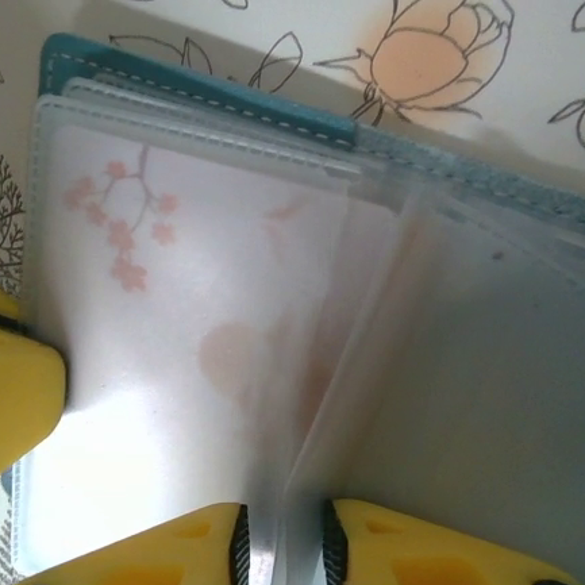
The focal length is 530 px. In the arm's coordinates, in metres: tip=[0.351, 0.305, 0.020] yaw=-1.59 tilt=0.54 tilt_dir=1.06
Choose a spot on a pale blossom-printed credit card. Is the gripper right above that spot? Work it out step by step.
Pale blossom-printed credit card: pixel (157, 311)
Where the gripper would land: (287, 524)
Offset right in the image ≈ -0.023 m
Offset up in the image ≈ 0.038 m
Image right, in the arm's axes = (cos(yaw), sin(yaw)) = (cos(-1.59), sin(-1.59)) = (-0.019, -1.000)
Image up, in the arm's axes = (-sin(yaw), cos(yaw)) = (1.000, -0.019)
Move = offset right × image right + offset up × image up = -0.023 × (-0.019, -1.000) + 0.038 × (1.000, -0.019) = (0.038, 0.022) m
Target = tip + move = (0.351, 0.305) + (0.038, 0.022) = (0.389, 0.327) m
Distance to move = √(0.038² + 0.022²) = 0.044 m
Lined up (within 0.02 m)? 0.044 ≥ 0.02, so no
